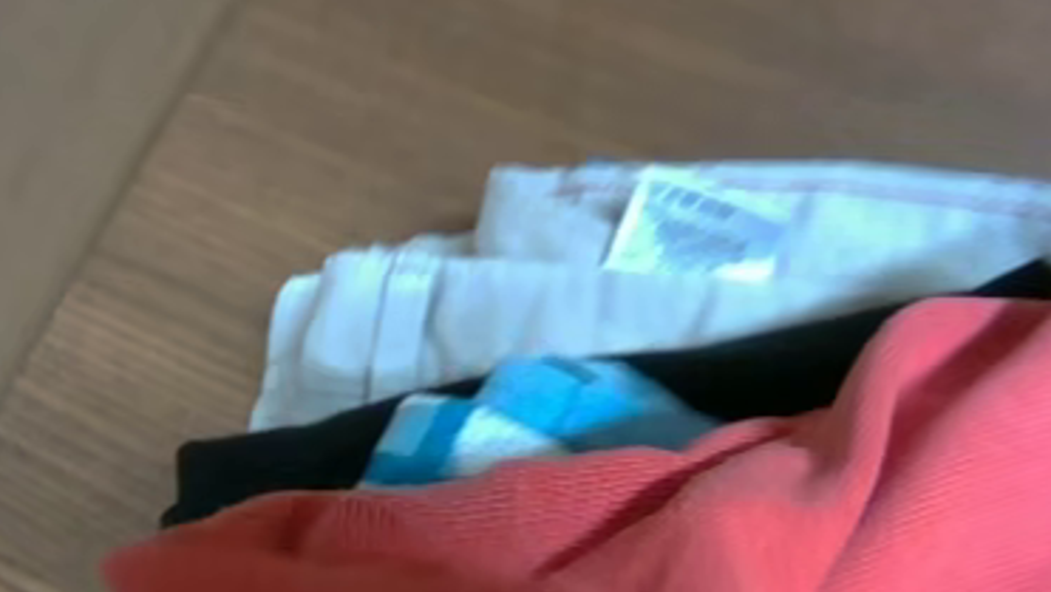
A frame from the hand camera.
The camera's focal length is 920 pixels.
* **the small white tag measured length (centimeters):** 3.8
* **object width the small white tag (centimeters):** 2.2
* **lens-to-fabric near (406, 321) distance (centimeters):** 23.9
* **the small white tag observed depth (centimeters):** 22.4
